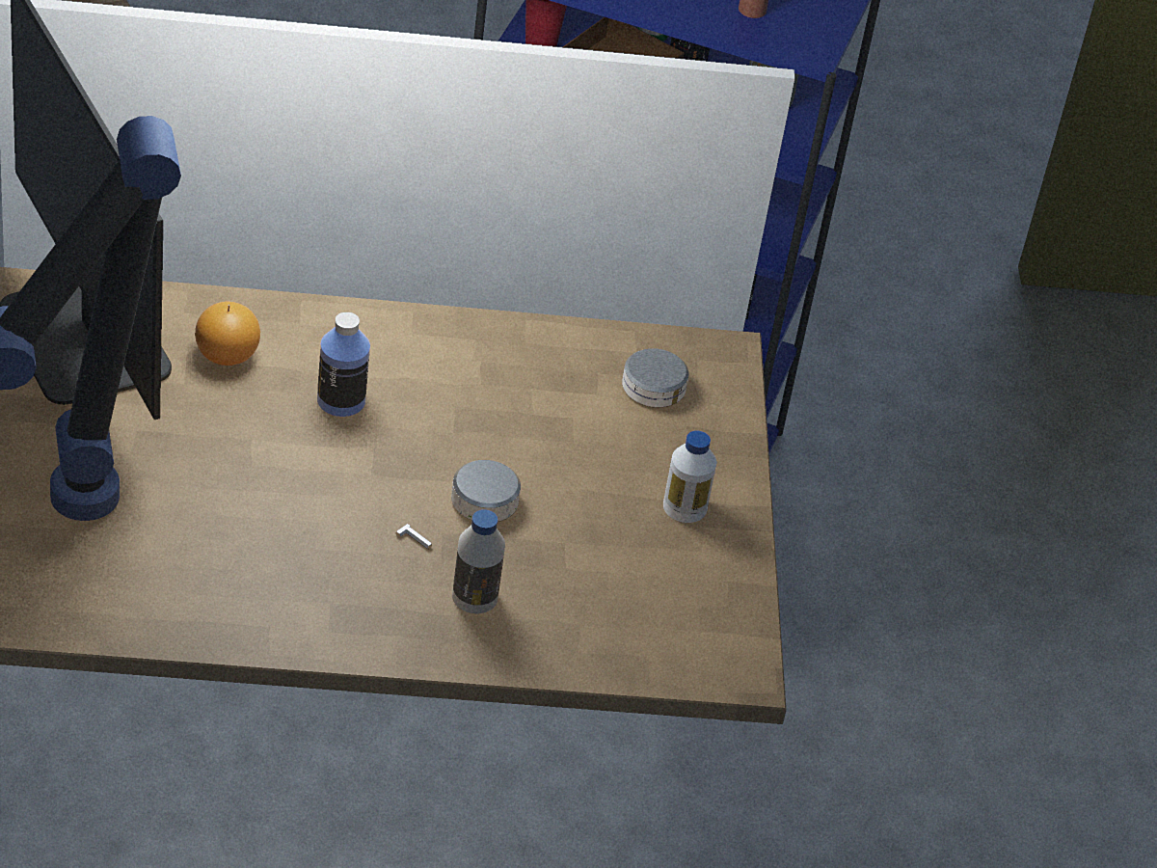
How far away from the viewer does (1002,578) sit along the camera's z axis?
4.899 metres

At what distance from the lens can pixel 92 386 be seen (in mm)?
3318

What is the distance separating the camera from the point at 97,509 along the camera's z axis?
11.266 ft

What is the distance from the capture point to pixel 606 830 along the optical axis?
4398mm

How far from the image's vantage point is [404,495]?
354.0cm

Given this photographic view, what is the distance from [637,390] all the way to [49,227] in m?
0.796

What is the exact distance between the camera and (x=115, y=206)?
10.198 feet

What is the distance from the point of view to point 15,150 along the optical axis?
3.744 metres

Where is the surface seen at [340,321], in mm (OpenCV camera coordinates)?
(-299, -141, 3555)

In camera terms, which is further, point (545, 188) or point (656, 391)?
point (545, 188)

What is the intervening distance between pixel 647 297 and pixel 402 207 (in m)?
0.383

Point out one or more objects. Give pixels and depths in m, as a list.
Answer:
- hex key (414,535): 3.482 m

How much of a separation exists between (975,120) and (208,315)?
2.626 meters

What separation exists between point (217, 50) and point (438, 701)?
1.251m

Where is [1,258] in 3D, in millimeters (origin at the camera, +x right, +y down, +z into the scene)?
(-1063, -322, 5204)

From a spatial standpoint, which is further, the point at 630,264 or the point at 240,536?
the point at 630,264

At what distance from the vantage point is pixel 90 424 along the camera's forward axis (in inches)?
132.13

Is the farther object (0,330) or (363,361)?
(363,361)
